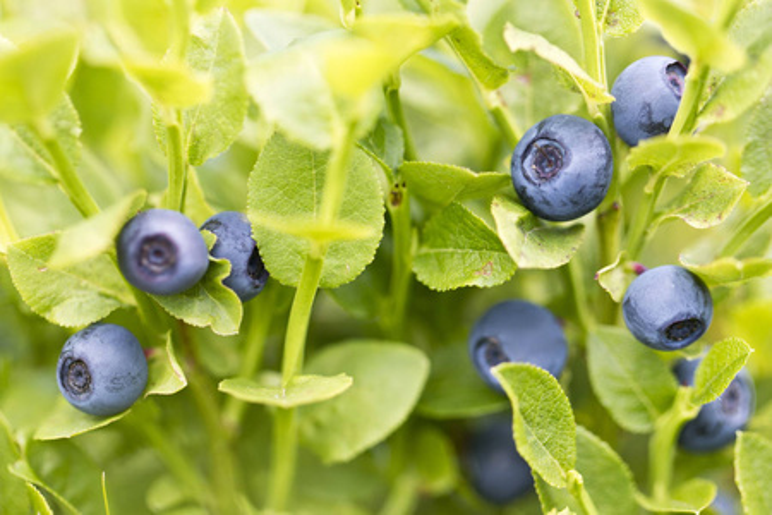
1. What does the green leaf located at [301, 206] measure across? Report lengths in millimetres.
11 millimetres
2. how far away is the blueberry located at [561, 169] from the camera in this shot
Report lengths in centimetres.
10 centimetres
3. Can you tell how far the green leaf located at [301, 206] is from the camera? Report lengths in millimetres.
99 millimetres
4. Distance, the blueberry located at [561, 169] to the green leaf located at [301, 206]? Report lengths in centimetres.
2 centimetres
